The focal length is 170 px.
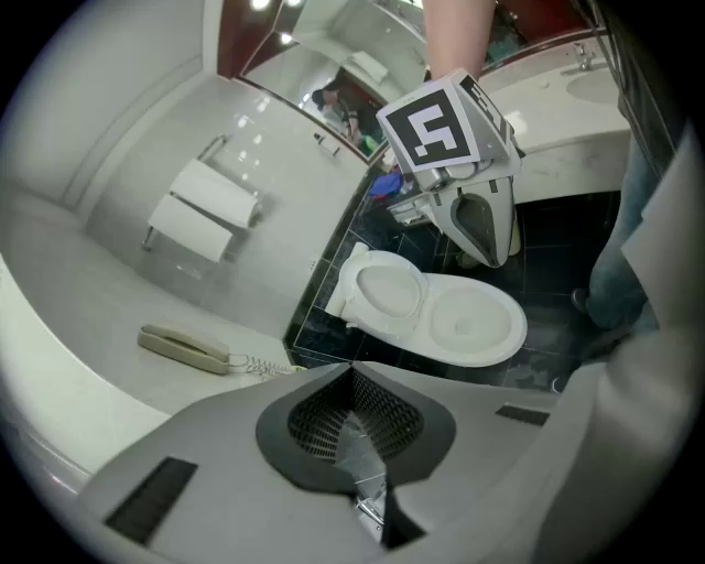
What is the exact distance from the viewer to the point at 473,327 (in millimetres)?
615

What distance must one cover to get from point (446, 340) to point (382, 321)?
313mm

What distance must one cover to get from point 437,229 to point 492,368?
1156 millimetres

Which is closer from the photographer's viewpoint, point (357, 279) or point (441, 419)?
point (441, 419)

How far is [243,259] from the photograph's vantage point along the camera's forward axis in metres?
0.667

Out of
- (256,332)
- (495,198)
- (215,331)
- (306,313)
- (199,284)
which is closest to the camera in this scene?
(495,198)

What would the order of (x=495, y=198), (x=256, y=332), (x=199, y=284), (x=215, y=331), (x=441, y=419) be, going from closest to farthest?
(x=441, y=419) < (x=495, y=198) < (x=215, y=331) < (x=199, y=284) < (x=256, y=332)

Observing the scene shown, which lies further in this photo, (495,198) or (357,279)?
(357,279)

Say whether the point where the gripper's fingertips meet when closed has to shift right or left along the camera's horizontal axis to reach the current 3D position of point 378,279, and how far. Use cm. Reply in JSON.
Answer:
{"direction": "right", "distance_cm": 12.8}

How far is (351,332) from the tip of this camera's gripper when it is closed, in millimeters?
886

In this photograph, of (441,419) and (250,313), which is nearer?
(441,419)

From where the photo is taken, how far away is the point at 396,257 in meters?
0.754

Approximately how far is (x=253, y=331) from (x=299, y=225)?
1.794 feet

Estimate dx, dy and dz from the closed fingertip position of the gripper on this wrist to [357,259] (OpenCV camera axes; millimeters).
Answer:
(30, -131, 594)

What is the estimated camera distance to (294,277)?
785 millimetres

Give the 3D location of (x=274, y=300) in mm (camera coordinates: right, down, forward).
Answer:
(-344, 105, 742)

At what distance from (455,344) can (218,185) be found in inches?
46.53

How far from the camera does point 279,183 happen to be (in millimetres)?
722

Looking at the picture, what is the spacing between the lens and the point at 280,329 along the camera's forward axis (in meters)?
0.755

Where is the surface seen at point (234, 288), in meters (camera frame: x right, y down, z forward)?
(-0.500, 0.046, 0.650)

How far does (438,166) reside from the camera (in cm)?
11.4

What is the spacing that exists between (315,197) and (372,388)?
0.898 m

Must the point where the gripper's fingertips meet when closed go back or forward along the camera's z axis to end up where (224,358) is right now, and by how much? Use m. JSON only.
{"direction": "forward", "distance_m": 0.199}

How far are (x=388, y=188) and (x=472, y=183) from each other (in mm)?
713

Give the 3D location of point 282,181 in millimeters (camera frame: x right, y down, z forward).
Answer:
(-325, -476, 729)

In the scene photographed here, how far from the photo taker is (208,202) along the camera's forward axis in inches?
20.10

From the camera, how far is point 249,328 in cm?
68.4
